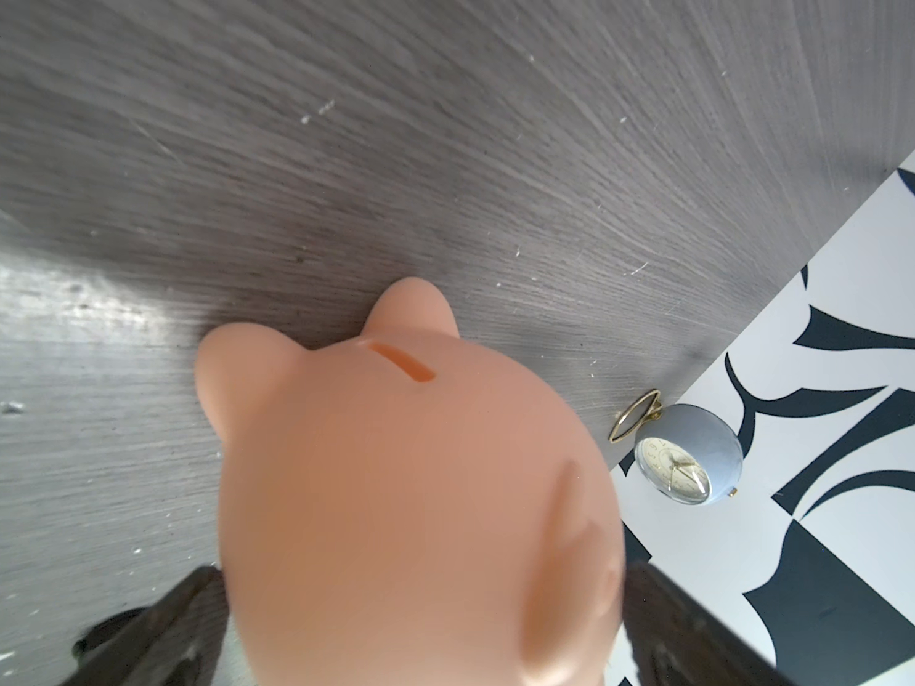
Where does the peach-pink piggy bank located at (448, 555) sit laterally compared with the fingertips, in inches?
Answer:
Right by 0.2 inches
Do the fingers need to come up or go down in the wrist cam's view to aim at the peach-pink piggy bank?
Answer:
Up
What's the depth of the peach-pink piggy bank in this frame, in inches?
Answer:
3.0 inches
